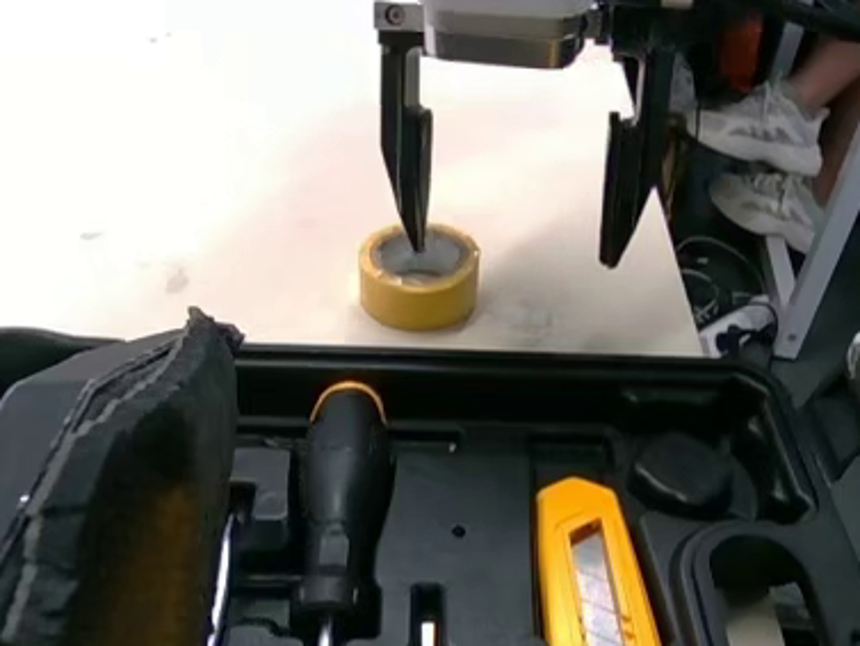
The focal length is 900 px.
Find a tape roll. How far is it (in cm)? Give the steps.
Location: (411, 291)
Opposite edges: (361, 277), (477, 277)
Size in pixels = 477 - 361 = 116 px
Physical size ~ 4.4 cm
Depth = focal length * physical size / size in pixels = 900 * 4.4 / 116 = 34.1 cm
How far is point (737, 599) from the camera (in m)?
0.250
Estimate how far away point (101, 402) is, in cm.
7.0
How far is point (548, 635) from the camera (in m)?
0.221
